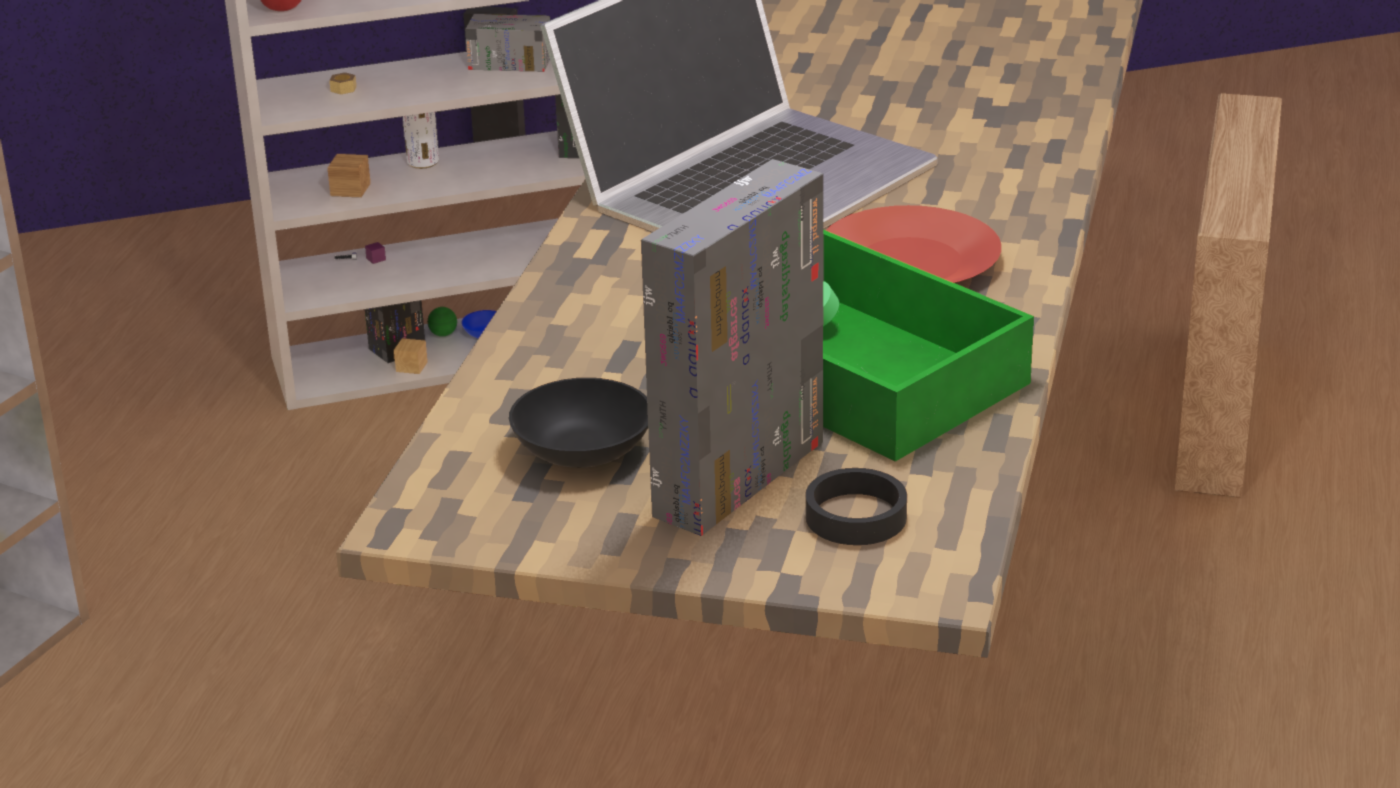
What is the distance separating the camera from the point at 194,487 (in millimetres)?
3792

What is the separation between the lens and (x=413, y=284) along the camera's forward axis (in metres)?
3.98

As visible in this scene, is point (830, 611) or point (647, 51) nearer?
point (830, 611)

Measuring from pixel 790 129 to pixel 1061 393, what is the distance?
127.5cm

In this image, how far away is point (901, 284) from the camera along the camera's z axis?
2.41 metres

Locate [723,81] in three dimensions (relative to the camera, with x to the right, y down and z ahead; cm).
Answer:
(2.8, -37.0, 282.8)

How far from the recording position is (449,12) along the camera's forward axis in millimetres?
4643

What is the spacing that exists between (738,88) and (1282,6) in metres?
2.69

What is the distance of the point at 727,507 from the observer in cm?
214.4

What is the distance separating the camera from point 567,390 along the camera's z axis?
2.29 meters

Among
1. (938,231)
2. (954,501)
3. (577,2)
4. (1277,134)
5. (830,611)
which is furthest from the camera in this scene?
(577,2)

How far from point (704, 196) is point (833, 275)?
272 millimetres

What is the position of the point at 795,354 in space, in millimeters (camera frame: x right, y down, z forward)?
(87, -36, 2165)

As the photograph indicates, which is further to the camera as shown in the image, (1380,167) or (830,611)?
(1380,167)

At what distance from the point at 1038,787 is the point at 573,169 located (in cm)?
139.6

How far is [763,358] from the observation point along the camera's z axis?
2.12m

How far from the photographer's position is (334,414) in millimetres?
3979

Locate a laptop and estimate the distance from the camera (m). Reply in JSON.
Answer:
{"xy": [699, 111], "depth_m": 2.800}
